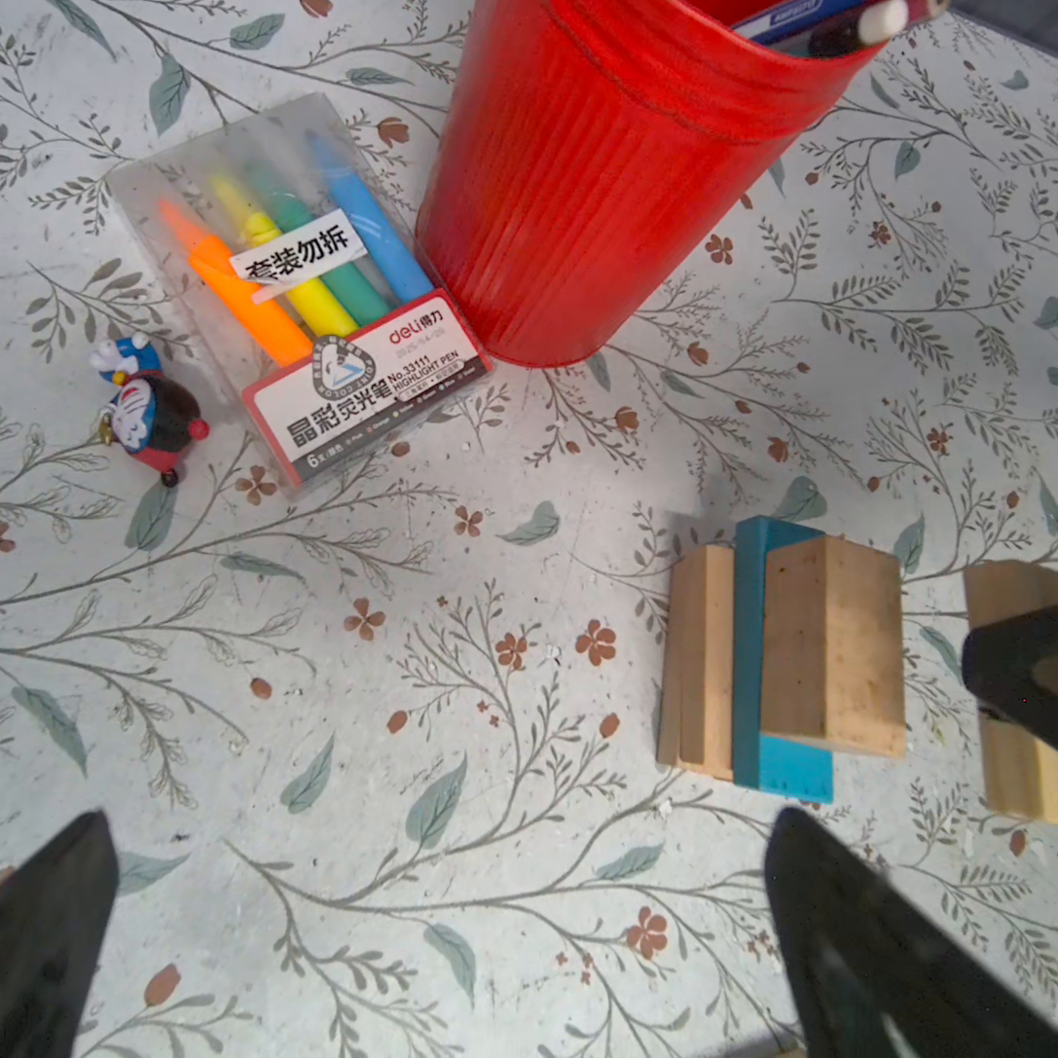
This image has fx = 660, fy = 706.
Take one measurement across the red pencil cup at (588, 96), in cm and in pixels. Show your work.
Real size ≈ 9.8 cm
Edge pixels: (462, 63), (785, 148)
Size in the image = √((785 - 462)² + (148 - 63)²) = 334 px
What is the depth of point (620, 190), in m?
0.19
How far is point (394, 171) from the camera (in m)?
0.30
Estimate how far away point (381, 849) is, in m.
0.23
